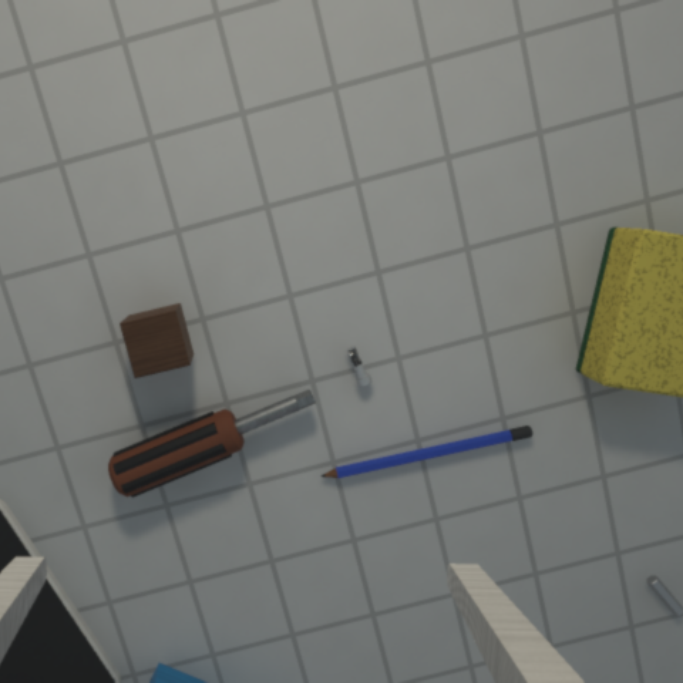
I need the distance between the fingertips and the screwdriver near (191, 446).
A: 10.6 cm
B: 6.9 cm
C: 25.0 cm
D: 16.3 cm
C

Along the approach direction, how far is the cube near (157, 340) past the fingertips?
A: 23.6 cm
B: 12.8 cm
A

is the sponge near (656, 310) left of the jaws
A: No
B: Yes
A

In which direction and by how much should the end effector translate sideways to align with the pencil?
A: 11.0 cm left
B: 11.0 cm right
B

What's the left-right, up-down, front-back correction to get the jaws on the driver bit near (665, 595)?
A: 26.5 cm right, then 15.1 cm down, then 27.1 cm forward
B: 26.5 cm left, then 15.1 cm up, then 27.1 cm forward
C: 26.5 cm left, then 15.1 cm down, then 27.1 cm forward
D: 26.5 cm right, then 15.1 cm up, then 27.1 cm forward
A

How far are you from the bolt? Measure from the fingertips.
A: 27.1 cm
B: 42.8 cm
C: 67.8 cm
A

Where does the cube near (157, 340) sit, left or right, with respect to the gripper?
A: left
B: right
A

